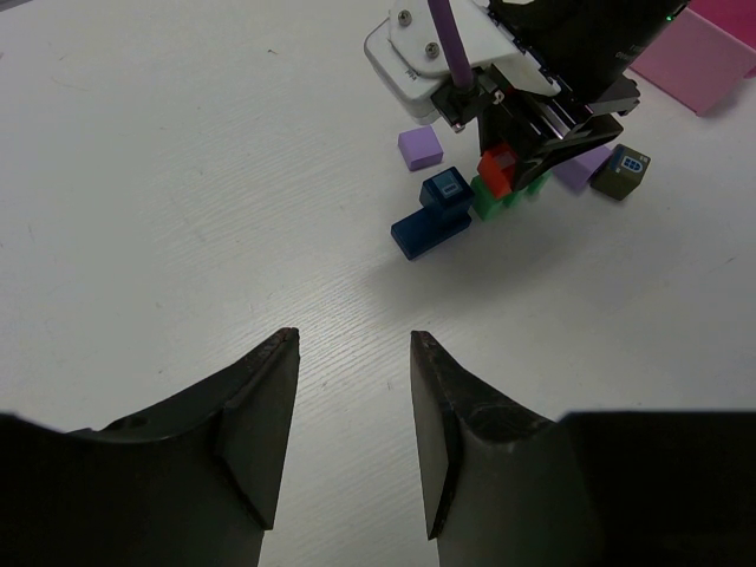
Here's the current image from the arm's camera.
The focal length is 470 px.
Prompt: Determine the physical width of the purple block at 421,148. Give it in centimeters. Roughly is fine. Tell me briefly.
Response: 3 centimeters wide.

Prompt: For my lab report, what is the width of the cube at 626,168? Give it in centimeters. Roughly is fine. Tell me briefly.
Response: My estimate is 3 centimeters.

